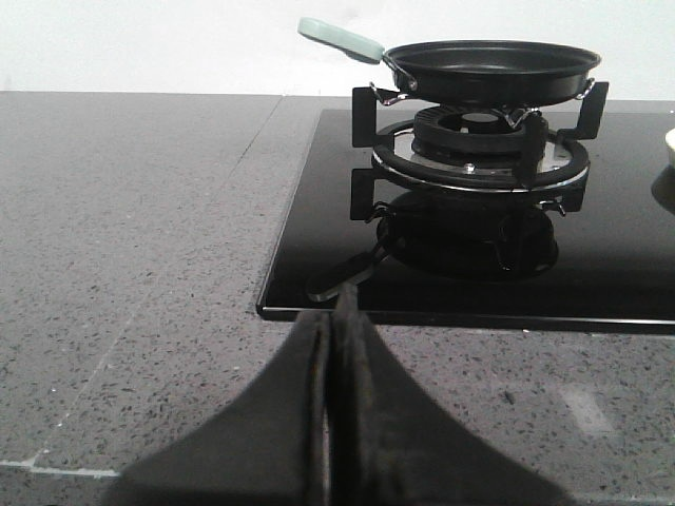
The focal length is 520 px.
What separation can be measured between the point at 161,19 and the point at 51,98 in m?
0.18

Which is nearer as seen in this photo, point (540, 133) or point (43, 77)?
point (540, 133)

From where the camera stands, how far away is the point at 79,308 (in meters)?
0.26

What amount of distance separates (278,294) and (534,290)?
13.0 cm

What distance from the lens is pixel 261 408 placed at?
0.255ft

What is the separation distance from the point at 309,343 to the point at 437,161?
33.2 centimetres

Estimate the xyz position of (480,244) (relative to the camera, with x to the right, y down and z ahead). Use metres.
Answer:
(0.085, 0.009, 0.310)

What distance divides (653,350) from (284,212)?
0.23 metres

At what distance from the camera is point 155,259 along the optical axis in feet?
0.99

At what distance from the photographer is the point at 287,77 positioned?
0.70 metres

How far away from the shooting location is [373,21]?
26.17 inches

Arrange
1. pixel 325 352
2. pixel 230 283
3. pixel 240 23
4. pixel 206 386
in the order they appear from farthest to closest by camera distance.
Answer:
1. pixel 240 23
2. pixel 230 283
3. pixel 206 386
4. pixel 325 352

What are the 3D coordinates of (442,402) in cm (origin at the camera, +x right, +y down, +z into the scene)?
(4.0, 6.7, 20.0)

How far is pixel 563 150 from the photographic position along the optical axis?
1.478 ft

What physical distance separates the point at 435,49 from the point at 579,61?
0.410 ft

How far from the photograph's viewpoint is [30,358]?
0.22m

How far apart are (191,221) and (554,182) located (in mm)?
264

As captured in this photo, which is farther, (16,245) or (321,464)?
(16,245)

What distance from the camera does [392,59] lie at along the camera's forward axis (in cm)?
39.2

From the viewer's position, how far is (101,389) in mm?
206

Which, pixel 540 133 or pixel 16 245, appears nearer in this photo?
pixel 16 245

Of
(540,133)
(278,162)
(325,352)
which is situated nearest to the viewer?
(325,352)

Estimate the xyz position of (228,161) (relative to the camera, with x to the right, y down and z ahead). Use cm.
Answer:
(-9.8, -6.0, 46.1)
